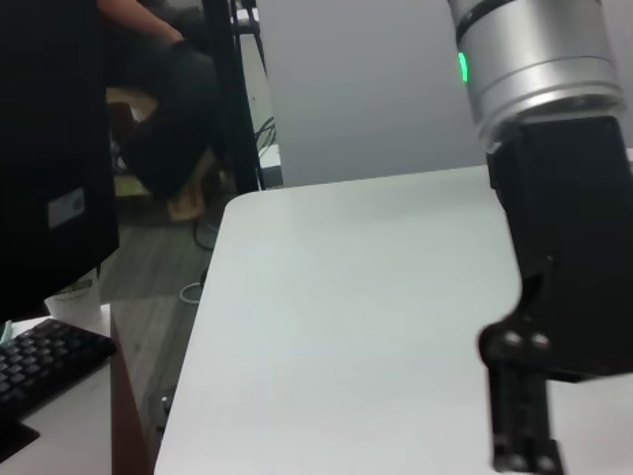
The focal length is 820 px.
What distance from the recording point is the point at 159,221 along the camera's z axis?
2603 millimetres

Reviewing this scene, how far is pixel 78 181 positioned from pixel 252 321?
0.400 meters

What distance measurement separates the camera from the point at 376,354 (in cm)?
52.5

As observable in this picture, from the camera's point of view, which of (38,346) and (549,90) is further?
(38,346)

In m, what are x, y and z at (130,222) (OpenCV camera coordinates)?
(-0.590, -0.047, 2.625)

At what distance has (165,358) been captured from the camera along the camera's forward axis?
190.4cm

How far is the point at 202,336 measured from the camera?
574 mm

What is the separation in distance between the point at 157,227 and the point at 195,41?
22.84 inches

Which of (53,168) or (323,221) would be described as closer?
(323,221)

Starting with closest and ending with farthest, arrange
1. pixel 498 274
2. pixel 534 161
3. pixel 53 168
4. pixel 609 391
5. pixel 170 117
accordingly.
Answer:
pixel 534 161 < pixel 609 391 < pixel 498 274 < pixel 53 168 < pixel 170 117

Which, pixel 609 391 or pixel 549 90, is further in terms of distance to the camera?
pixel 609 391

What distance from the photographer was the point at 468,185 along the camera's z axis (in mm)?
736

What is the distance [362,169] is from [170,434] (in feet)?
1.553

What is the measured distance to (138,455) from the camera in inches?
39.73

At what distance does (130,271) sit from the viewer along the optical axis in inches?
91.42

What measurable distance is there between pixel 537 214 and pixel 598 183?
26 millimetres

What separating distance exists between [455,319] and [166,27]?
6.515 ft

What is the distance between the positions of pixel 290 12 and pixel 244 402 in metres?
0.460

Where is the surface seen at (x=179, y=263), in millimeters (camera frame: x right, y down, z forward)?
(-387, 73, 2323)

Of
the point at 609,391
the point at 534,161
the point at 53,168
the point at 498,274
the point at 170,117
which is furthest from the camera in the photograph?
the point at 170,117

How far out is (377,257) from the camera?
2.100 feet

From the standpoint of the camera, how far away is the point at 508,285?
0.576 m

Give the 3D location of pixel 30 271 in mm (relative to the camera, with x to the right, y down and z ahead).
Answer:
(-300, 36, 874)
